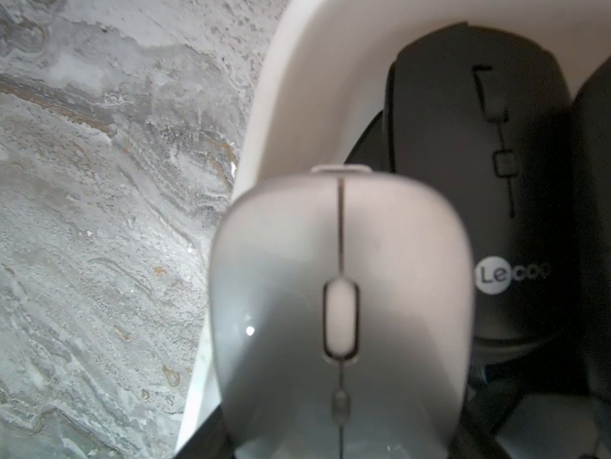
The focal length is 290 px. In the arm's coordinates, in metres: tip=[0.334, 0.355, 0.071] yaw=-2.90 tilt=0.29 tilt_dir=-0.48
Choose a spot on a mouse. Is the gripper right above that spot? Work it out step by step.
Mouse: pixel (475, 131)
Spot straight below the gripper: (369, 306)
Offset right in the image ≈ 0.033 m
Offset up in the image ≈ 0.079 m
Image right, in the arm's axes = (cos(yaw), sin(yaw)) = (cos(-2.90), sin(-2.90)) = (-0.971, -0.239)
Image up, in the arm's axes = (-sin(yaw), cos(yaw)) = (0.239, -0.971)
Move = offset right × image right + offset up × image up = 0.033 × (-0.971, -0.239) + 0.079 × (0.239, -0.971) = (-0.013, -0.085) m
Goal = tip + move = (0.334, 0.355) + (-0.013, -0.085) = (0.321, 0.270) m
Distance to move = √((-0.013)² + (-0.085)²) = 0.086 m
Lined up (within 0.02 m)? 0.086 ≥ 0.02, so no
